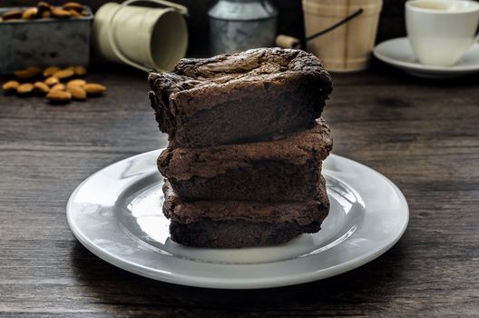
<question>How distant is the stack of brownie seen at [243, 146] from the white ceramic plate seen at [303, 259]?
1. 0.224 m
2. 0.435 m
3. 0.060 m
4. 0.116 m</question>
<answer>3</answer>
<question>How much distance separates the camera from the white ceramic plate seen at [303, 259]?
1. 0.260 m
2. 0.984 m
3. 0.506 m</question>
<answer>3</answer>
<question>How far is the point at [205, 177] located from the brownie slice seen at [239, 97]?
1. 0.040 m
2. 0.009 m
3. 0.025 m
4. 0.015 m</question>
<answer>1</answer>
